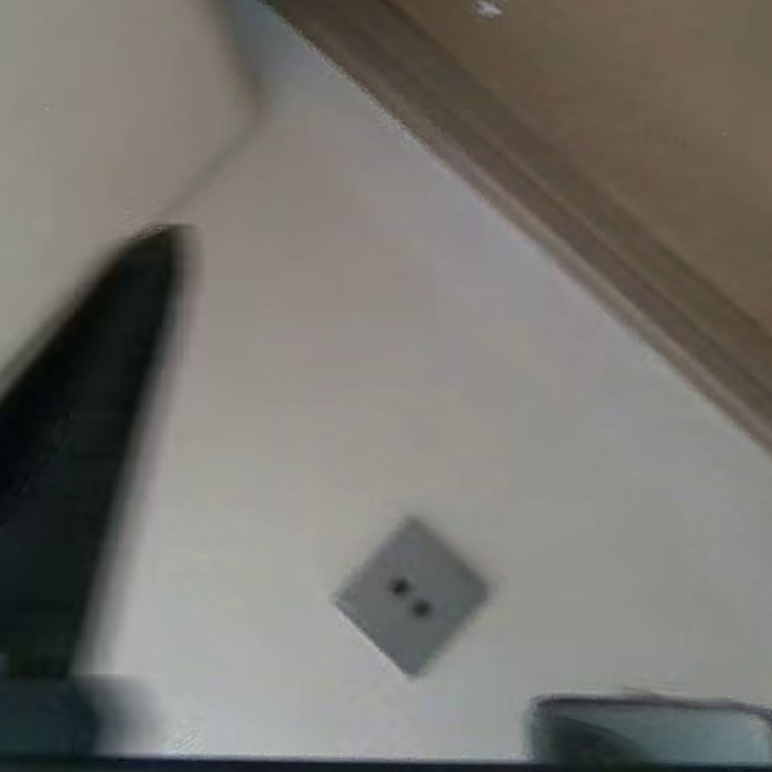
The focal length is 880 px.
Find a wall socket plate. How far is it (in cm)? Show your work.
Pixel: (413, 594)
Opposite edges: (371, 641), (451, 552)
Apparent span = √((451 − 371)² + (641 − 552)²) = 120 px
Physical span ≈ 9.1 cm
Depth = focal length × physical span / apparent span = 880 × 9.1 / 120 = 66.7 cm
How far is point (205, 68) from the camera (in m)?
0.605
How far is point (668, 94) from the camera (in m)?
0.556
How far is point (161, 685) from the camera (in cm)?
67.3
